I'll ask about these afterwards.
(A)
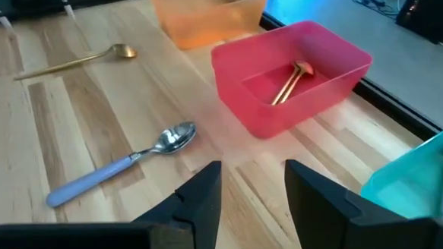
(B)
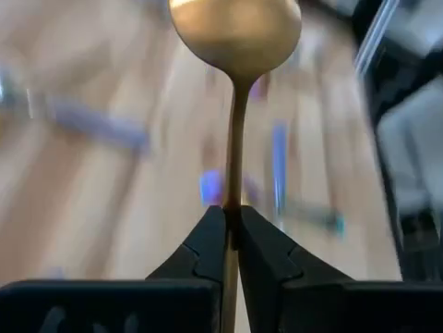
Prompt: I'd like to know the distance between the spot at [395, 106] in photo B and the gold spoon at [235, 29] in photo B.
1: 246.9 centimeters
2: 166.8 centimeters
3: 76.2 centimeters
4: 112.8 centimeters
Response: 3

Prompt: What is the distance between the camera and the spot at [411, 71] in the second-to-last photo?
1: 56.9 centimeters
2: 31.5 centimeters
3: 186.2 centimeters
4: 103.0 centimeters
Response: 3

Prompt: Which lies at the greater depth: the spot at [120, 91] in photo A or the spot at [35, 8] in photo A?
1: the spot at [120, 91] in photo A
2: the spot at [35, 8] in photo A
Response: 2

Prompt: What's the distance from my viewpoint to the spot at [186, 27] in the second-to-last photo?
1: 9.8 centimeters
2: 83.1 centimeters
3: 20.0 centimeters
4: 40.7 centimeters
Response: 4

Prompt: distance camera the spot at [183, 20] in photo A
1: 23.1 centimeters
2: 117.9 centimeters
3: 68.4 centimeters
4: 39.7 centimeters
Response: 4

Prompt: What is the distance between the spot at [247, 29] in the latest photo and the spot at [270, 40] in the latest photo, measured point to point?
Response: 0.8 centimeters

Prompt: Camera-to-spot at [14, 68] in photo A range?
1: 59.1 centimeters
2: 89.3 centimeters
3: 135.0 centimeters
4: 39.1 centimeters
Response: 4

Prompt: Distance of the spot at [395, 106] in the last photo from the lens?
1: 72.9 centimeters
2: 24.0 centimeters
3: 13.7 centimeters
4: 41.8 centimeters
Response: 1

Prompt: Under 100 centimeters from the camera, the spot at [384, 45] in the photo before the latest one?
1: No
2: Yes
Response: 1

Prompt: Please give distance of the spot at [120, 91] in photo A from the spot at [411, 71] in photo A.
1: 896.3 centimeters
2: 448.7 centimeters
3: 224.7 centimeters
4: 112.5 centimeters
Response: 3

